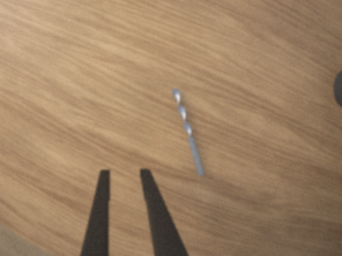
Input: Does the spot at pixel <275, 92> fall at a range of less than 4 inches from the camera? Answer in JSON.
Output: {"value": false}
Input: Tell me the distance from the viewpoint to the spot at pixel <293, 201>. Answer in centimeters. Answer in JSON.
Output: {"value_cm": 24.1}
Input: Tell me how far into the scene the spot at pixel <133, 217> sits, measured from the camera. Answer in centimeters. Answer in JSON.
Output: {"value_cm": 23.4}
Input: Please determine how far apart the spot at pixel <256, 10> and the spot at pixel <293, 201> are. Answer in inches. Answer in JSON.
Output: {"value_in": 7.7}
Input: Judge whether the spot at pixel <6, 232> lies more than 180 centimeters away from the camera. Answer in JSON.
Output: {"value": false}
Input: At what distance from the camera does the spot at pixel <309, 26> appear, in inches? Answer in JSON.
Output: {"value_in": 8.4}
